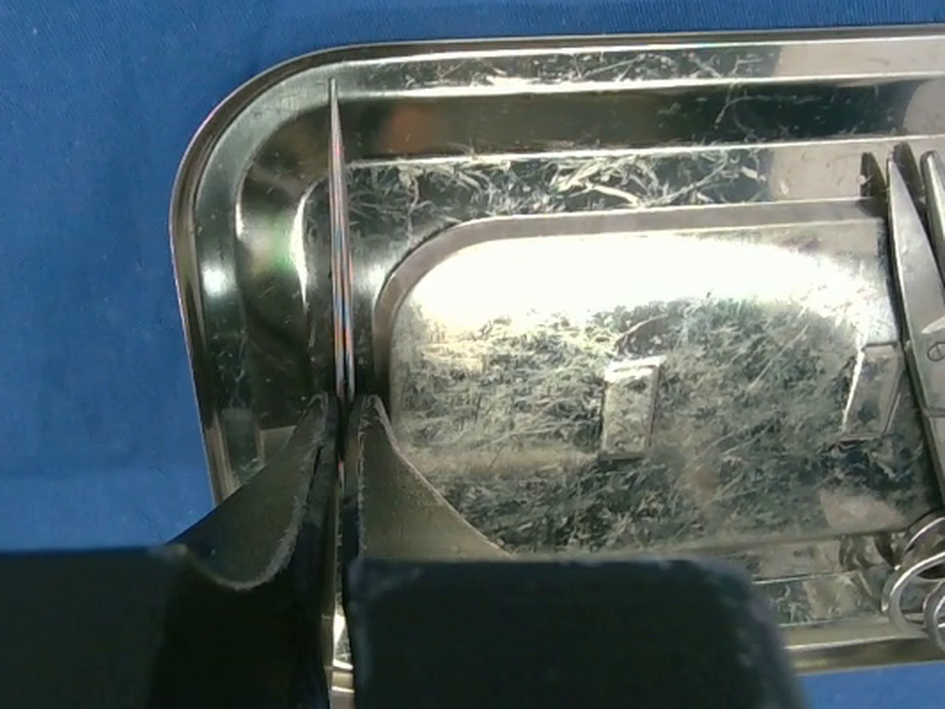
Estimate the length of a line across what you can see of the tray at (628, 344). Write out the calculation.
True size ≈ 15.6 cm
Opposite edges: (190, 349), (901, 349)
Size in pixels = 901 − 190 = 711 px
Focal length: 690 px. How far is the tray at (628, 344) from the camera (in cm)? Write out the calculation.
Distance from the camera = focal length × true size / size in pixels = 690 × 15.6 / 711 = 15.1 cm
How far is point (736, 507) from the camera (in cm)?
17.0
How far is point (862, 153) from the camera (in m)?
0.137
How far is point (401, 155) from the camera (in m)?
0.129
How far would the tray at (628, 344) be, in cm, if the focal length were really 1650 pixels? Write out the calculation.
Distance from the camera = focal length × true size / size in pixels = 1650 × 15.6 / 711 = 36.2 cm
